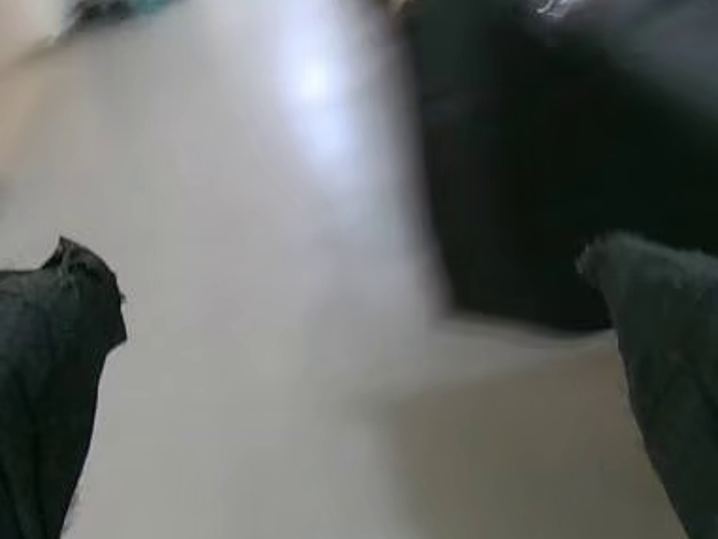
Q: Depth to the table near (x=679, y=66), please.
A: Approximately 38.7 centimeters.
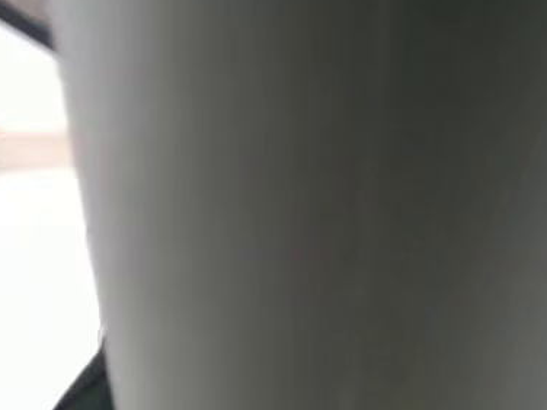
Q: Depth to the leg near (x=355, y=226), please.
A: Approximately 5.1 centimeters.
